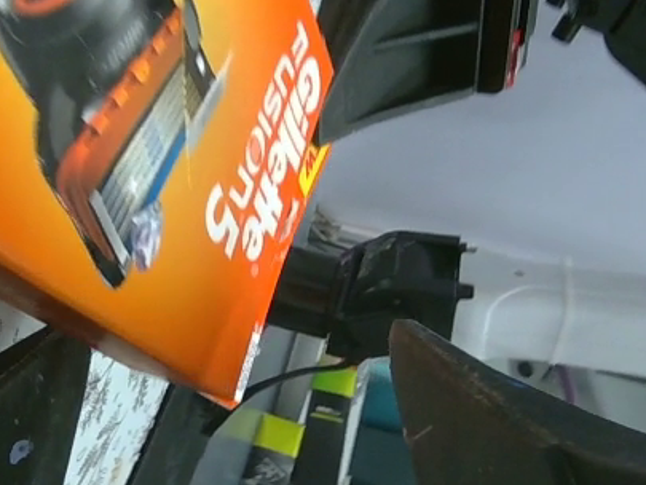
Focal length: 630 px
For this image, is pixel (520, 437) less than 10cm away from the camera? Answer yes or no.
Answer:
Yes.
